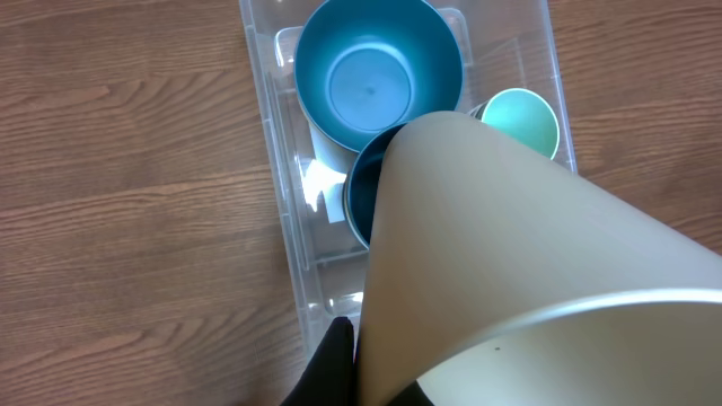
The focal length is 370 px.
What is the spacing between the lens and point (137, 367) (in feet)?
1.370

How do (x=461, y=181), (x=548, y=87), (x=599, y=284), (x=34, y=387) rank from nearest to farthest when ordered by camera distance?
(x=599, y=284)
(x=461, y=181)
(x=548, y=87)
(x=34, y=387)

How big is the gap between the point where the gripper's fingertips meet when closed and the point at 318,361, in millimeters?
27

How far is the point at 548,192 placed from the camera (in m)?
0.085

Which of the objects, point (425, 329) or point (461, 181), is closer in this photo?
point (425, 329)

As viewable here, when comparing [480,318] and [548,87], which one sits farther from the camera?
[548,87]

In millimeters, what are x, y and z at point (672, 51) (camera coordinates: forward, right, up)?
(507, 434, 214)

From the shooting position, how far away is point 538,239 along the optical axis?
6.9 centimetres

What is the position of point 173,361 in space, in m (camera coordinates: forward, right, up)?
(0.422, -0.220, -0.183)

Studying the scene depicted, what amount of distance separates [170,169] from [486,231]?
43.1cm

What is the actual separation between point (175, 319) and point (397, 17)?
0.420 meters

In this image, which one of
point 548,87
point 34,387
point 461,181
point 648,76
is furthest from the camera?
point 648,76

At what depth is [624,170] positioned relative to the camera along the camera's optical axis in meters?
0.496

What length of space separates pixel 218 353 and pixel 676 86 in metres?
0.702

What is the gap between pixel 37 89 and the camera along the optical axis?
0.408 meters

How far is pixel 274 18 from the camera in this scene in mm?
435

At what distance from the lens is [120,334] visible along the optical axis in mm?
416

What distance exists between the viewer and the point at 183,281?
1.394 feet

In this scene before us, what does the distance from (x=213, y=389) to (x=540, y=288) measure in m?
0.469

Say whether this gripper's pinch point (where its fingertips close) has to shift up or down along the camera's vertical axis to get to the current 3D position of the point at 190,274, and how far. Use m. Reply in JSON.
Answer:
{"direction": "down", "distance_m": 0.048}

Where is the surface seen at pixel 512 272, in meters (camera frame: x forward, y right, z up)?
(0.064, 0.026, -0.012)

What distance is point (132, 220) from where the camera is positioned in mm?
419

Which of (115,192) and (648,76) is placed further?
(648,76)

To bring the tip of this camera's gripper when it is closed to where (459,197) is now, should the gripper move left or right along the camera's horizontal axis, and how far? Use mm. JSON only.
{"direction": "right", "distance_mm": 25}

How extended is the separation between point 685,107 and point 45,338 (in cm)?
86.3

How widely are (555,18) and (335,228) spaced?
1.328ft

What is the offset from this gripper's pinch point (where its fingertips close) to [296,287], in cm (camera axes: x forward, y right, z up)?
(22.5, -5.7, -3.8)
